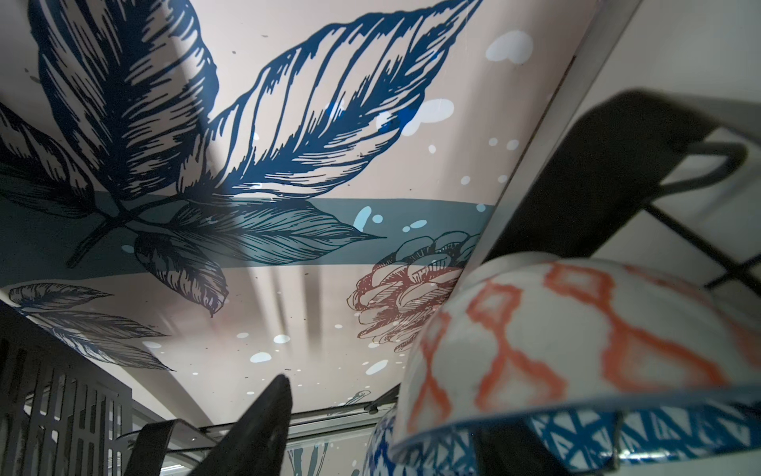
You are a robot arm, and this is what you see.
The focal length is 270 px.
**Question:** Give the distance from the end effector fingertips to the orange lattice at (513,369). Report lengths in inches.
**Answer:** 2.1

